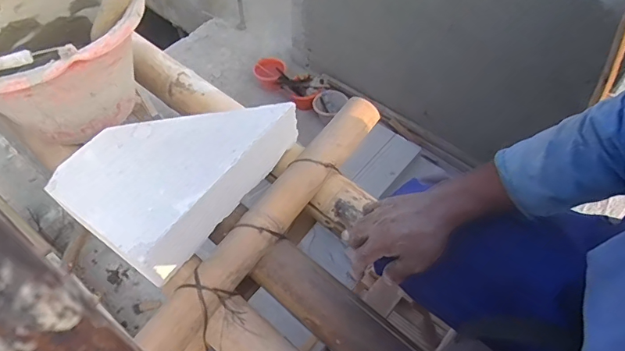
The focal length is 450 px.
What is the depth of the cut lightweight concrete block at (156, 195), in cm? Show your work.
Edges: (291, 103), (136, 270)
Actual size ≈ 34.3 cm
Apparent size = √((291 - 136)² + (270 - 103)²) = 228 px
Depth = focal length × actual size / apparent size = 450 × 34.3 / 228 = 67.7 cm
